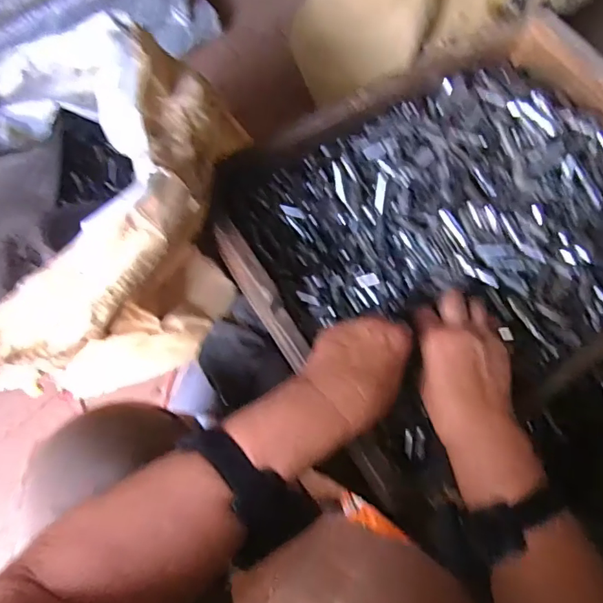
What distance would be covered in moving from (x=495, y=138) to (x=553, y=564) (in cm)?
38.5

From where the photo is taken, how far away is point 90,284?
14.38 inches

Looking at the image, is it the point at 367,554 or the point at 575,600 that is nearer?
the point at 575,600

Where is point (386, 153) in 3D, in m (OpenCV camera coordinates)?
(0.094, -0.165, 0.531)

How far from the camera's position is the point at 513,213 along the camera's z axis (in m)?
0.51

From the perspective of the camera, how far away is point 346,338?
402mm

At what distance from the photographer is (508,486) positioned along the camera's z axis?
370 millimetres

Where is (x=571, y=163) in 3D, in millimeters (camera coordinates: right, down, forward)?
(289, -150, 517)

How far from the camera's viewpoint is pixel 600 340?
1.575ft

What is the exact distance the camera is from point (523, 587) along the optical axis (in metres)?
0.35

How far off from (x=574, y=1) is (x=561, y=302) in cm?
60.3

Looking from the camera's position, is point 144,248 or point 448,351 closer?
point 144,248

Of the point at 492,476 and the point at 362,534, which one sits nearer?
the point at 492,476

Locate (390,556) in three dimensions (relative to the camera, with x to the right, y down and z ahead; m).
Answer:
(0.134, 0.380, 0.778)

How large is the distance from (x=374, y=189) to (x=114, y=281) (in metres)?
0.29

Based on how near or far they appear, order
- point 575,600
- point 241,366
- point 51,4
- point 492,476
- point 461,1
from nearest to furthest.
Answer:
1. point 575,600
2. point 492,476
3. point 241,366
4. point 461,1
5. point 51,4

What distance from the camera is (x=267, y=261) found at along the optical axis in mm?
480

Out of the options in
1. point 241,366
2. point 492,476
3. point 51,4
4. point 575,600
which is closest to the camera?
point 575,600

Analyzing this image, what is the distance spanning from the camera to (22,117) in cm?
57.8

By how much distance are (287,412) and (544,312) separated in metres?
0.31

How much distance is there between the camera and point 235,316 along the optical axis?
1.770 feet

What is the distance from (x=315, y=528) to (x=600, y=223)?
1.957 ft

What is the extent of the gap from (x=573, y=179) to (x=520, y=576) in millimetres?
384
